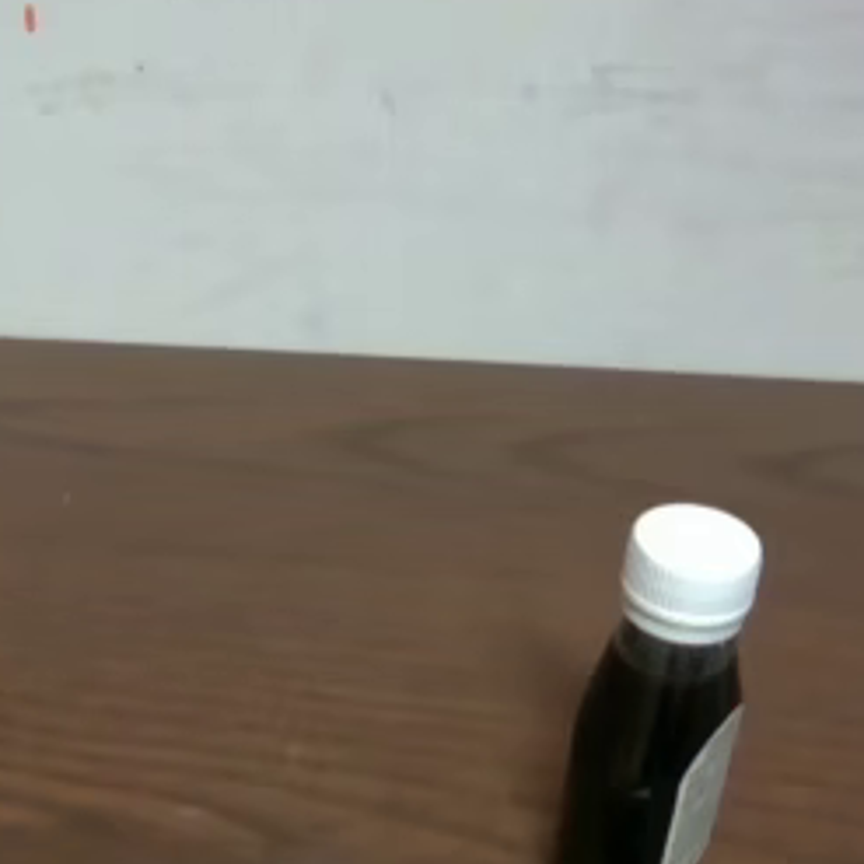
If this photo were flipped left to right, which half would the white cap near 694,550 appear in, left or right?
=> Left
Suppose someone pokes the bottle near 662,708 so it slides left in the picture; does it go away from the centre or toward the centre of the frame?
=> Toward the centre
Turning the image 90 degrees clockwise, in which half would the white cap near 694,550 land, top or bottom?
=> Bottom
